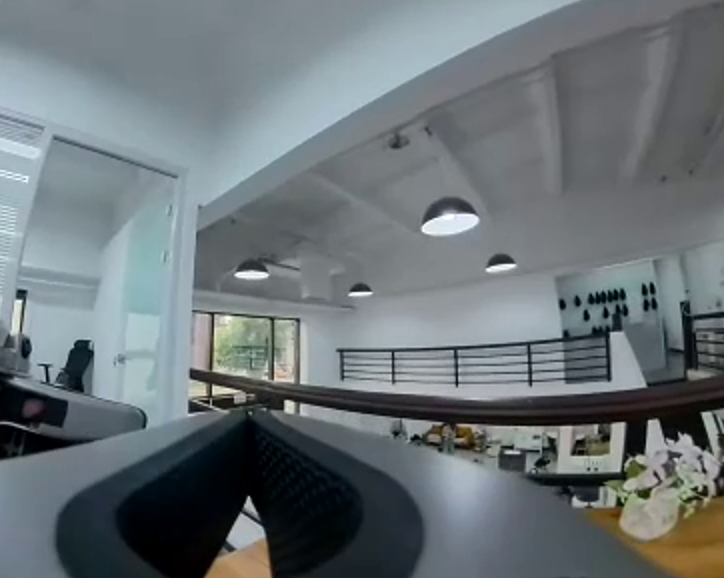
Measured from the camera, pixel x=133, y=85 is 4.7 feet away.
The estimated distance from pixel x=133, y=85 to pixel x=421, y=239 is 19.2 feet.
The difference in camera distance, pixel x=369, y=245 minus pixel x=469, y=405, is 19.0 feet.
The picture puts pixel x=83, y=105 at a depth of 3.7 feet.
The distance separating pixel x=469, y=405 and pixel x=83, y=105 is roughly 8.3 feet.
Measured from the camera, pixel x=445, y=361 is 22.3 feet away.
The real-world distance between pixel x=369, y=245 and pixel x=445, y=361 is approximately 9.9 feet.
The camera is separated from pixel x=269, y=305 by 21.4 feet.
